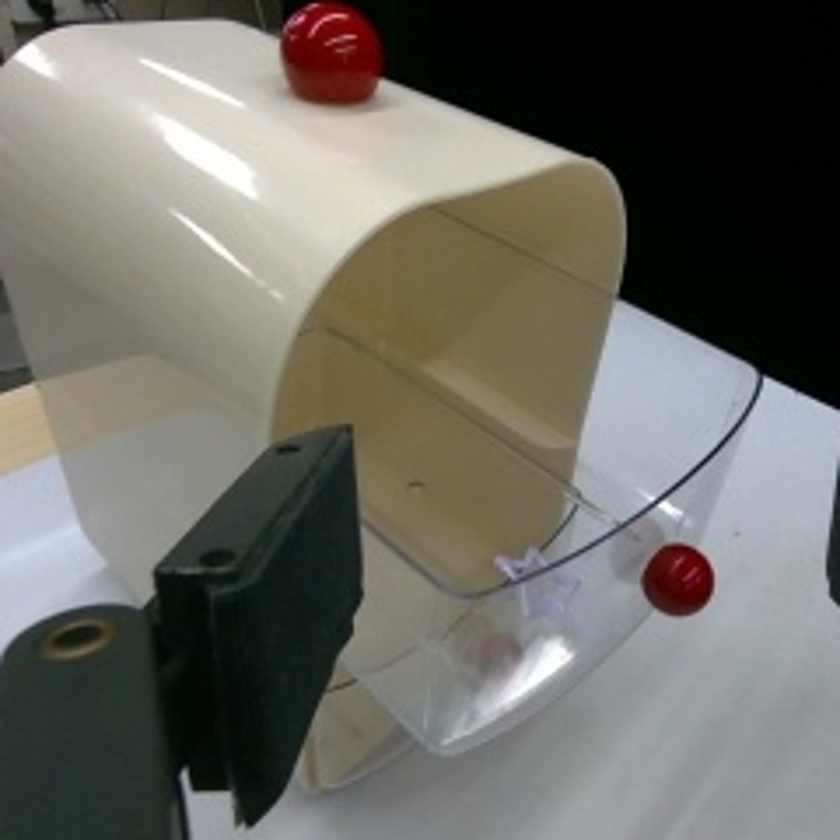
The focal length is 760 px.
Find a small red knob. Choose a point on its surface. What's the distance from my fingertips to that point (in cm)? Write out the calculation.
Where the fingertips would meet: pixel (600, 471), depth ≈ 11.4 cm
Small red knob: pixel (680, 579), depth ≈ 17.8 cm
Forward = object depth - fingertip depth = 17.8 - 11.4 = 6.4 cm
Right of the fingertips ≈ 2.4 cm
Down from the fingertips ≈ 3.0 cm
Total distance = √(forward² + right² + down²) = √(6.4² + 2.4² + 3.0²) = 7.5 cm
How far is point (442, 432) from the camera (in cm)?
29.8
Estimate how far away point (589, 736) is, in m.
0.30
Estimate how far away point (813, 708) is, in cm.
32.4
